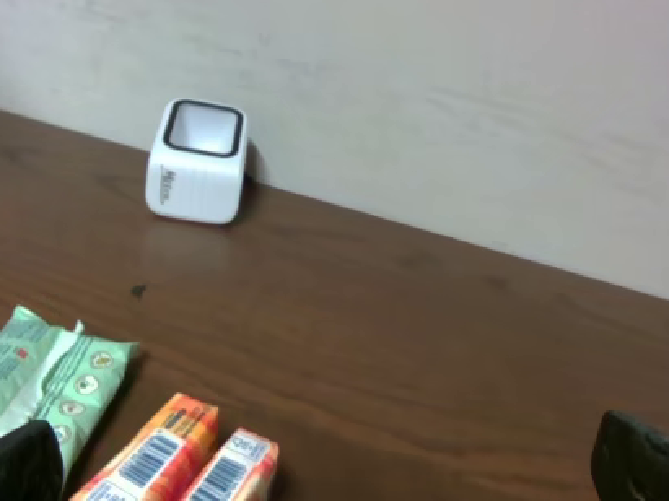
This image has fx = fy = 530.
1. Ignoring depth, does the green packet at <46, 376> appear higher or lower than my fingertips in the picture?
Higher.
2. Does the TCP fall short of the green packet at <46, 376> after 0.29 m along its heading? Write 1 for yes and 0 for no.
0
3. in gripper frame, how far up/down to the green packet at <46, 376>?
0.098 m down.
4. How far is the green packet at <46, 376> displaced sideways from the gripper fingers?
0.147 m to the left.
